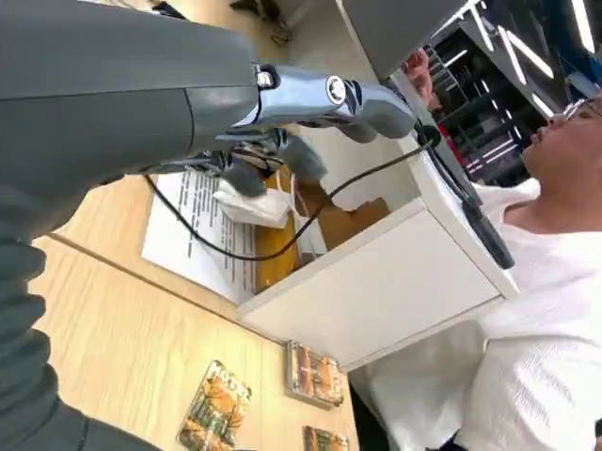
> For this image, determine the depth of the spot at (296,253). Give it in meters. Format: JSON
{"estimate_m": 0.50}
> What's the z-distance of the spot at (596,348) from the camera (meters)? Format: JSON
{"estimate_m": 0.47}
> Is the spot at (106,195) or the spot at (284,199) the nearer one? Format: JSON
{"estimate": "spot at (106,195)"}
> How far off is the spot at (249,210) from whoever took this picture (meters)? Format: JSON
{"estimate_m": 0.51}
